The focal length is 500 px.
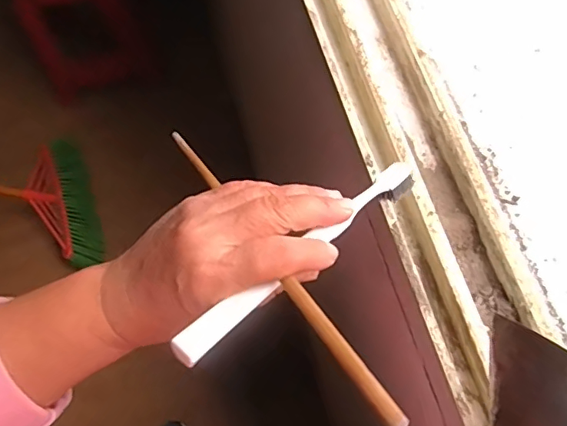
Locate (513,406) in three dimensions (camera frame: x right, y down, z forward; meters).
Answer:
(0.129, 0.108, 0.282)

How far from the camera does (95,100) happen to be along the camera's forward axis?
1449 millimetres

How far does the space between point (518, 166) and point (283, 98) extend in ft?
3.847

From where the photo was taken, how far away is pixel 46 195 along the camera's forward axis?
1.264 metres

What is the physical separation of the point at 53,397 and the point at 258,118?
133.3cm

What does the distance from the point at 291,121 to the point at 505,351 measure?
4.157ft

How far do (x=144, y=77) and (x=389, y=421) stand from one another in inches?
57.91

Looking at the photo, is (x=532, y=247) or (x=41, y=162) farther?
(x=41, y=162)

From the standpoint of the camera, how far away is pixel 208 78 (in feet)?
5.208

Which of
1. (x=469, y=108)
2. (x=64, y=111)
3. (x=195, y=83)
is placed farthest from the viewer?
(x=195, y=83)

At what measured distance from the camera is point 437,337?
0.322 meters

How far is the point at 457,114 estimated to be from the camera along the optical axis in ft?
1.294

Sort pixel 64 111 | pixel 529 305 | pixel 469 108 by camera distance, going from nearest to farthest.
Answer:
pixel 529 305 < pixel 469 108 < pixel 64 111

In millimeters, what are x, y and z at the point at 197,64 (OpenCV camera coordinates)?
(-265, -458, 1559)

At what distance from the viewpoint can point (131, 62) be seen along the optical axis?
1.453m

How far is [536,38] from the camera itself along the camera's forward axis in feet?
1.402

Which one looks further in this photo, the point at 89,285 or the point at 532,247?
the point at 532,247

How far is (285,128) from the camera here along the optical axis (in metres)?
1.519

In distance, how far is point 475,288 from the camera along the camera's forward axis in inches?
14.05

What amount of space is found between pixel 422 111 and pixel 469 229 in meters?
0.106

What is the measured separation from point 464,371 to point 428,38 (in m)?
0.267

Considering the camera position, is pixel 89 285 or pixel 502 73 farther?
pixel 502 73

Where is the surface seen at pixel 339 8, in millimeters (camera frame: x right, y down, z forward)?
(46, -170, 417)
